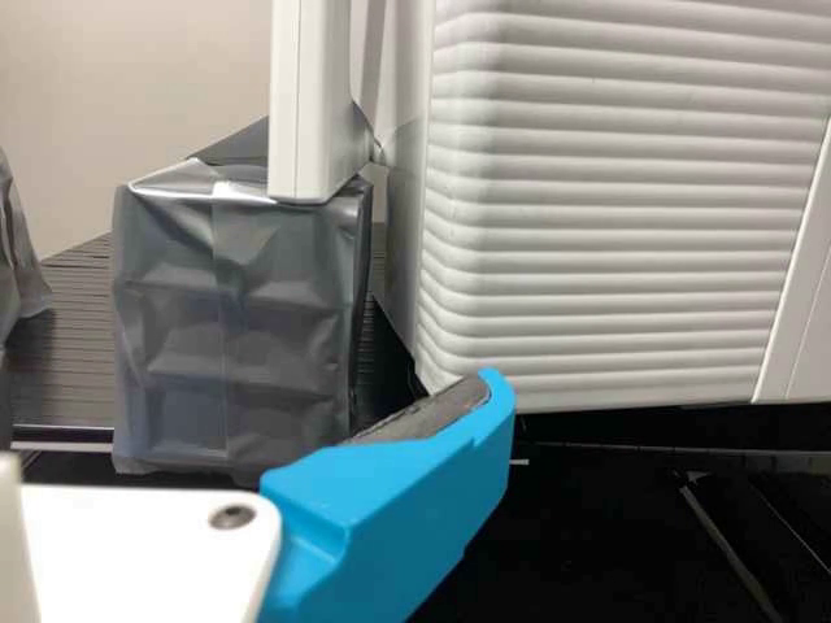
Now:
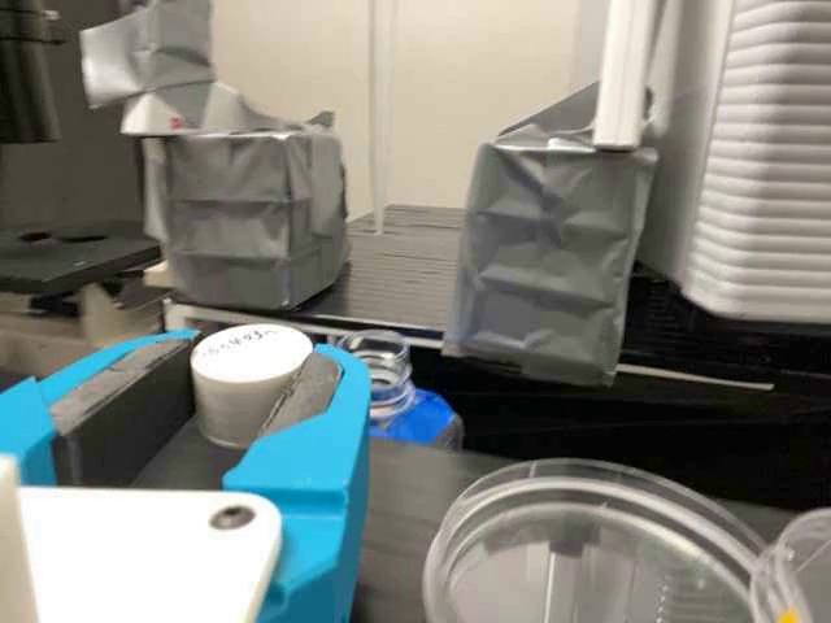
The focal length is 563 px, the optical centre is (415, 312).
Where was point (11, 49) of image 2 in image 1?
out of view
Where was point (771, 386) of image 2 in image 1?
[527, 461]
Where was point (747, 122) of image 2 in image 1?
[453, 173]
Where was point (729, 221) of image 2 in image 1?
[445, 297]
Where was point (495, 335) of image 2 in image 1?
[185, 444]
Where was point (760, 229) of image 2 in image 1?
[480, 309]
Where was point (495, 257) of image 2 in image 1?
[165, 344]
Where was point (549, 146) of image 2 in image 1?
[215, 193]
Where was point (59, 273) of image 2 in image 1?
out of view
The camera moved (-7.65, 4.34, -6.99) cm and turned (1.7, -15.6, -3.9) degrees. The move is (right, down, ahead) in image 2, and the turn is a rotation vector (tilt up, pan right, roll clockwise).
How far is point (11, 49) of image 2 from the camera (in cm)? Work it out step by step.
Same point in image 1: out of view, so can't triangulate
Depth ≈ 39.8 cm
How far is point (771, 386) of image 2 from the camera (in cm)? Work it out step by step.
Same point in image 1: (527, 461)
Lens distortion: small
Without the rotation = (527, 461) rotated by (-1.7, 15.6, 3.9) degrees = (689, 508)
Parallax in y = 508 − 386 = 122 px
Pixels from centre = 508 − 312 = 196 px
Depth = (focal length × move down − pixels from centre × move ahead) / parallax = (563 × 4.34 − 196 × (-6.99)) / 122 = (2443.42 − (-1370.04)) / 122 = 3813.46 / 122 = 31.3 cm
